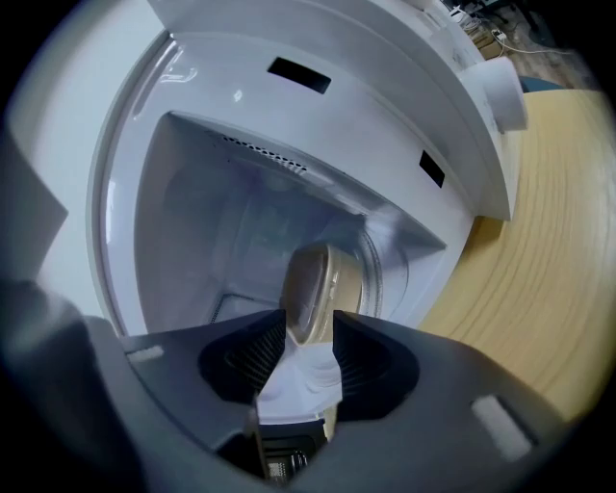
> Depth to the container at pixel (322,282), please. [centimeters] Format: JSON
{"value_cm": 12.9}
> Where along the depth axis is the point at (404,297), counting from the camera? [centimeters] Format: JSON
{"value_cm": 10.7}
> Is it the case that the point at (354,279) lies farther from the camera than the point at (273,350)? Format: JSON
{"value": true}
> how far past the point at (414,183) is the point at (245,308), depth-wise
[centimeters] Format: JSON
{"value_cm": 25.9}
